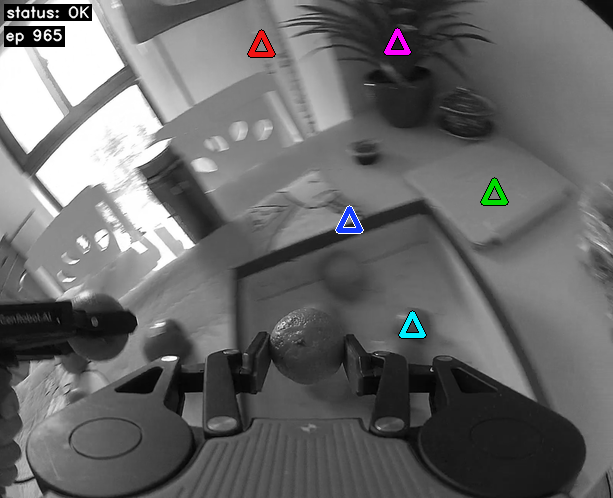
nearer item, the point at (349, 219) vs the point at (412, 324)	The point at (412, 324).
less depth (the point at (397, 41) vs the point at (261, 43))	The point at (397, 41).
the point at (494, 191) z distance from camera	33.8 centimeters.
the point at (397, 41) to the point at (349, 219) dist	33.7 centimeters.
